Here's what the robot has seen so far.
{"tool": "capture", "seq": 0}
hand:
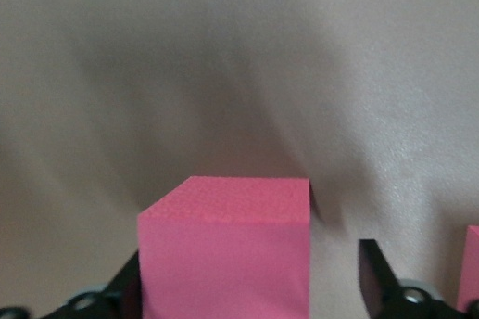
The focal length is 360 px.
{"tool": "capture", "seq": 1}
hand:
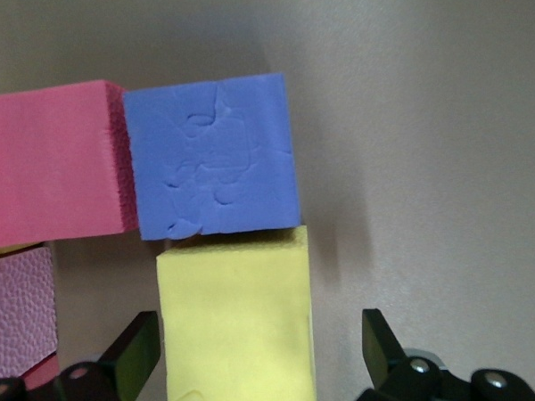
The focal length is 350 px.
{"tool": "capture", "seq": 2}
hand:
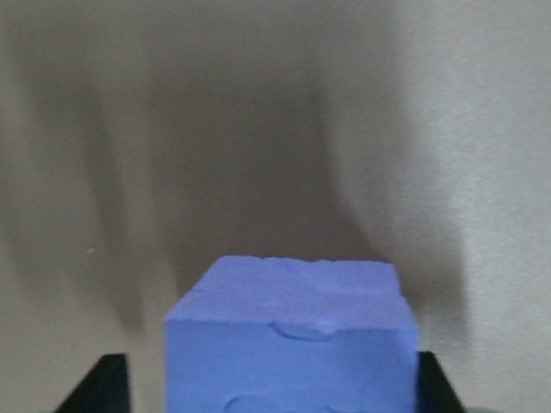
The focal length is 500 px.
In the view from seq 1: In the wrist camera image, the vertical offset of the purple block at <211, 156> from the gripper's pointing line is 8 cm up.
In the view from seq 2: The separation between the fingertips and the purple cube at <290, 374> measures 6 cm.
